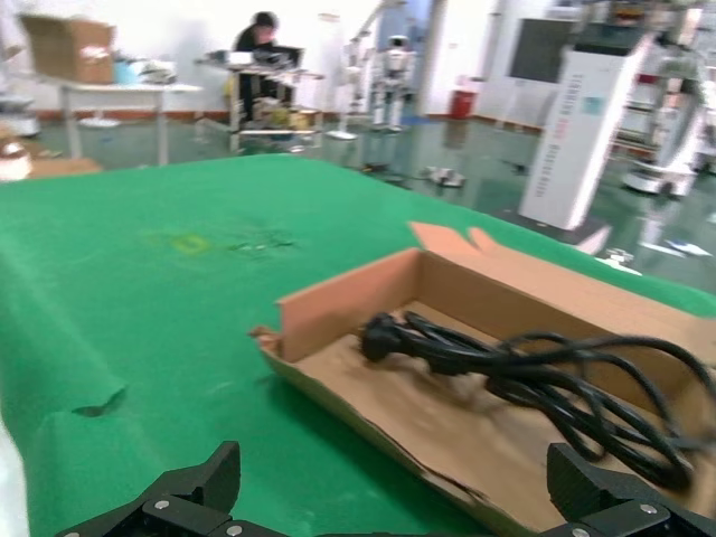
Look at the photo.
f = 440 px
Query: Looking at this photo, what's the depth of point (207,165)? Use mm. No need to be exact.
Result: 783 mm from the camera.
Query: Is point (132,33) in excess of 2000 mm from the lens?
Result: yes
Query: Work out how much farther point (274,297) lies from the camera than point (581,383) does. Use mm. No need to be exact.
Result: Point (274,297) is 178 mm farther back.
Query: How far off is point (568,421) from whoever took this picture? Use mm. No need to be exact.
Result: It's about 254 mm away.
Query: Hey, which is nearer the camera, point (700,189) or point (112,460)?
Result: Point (112,460), it seems.
